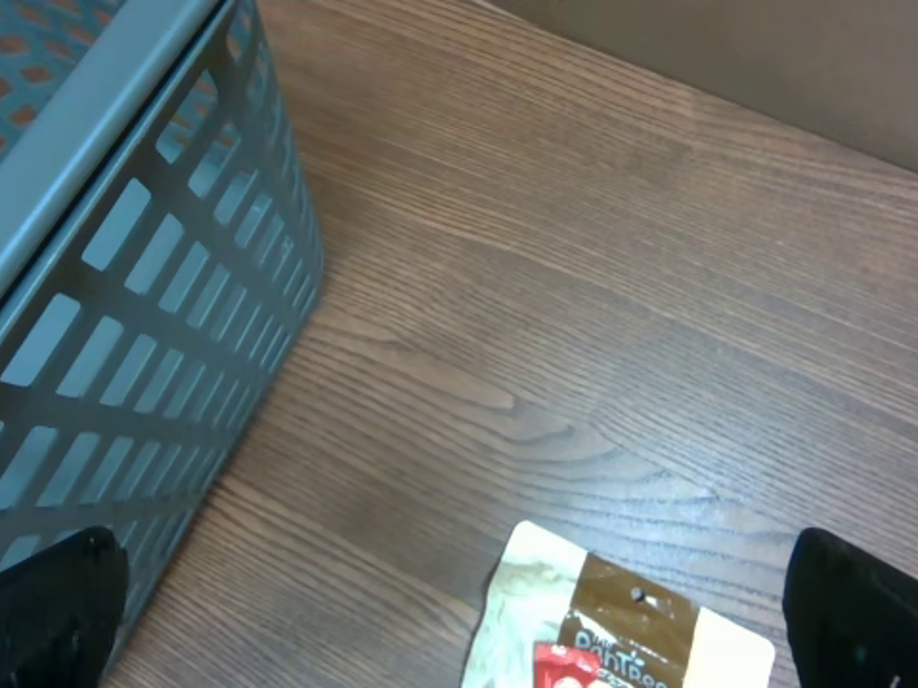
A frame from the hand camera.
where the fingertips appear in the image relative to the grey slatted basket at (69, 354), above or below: below
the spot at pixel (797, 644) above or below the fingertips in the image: below
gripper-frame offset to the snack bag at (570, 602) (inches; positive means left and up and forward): -2.7, -8.3, 7.0
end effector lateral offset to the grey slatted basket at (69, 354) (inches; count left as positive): 4.2
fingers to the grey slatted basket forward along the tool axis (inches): 3.3
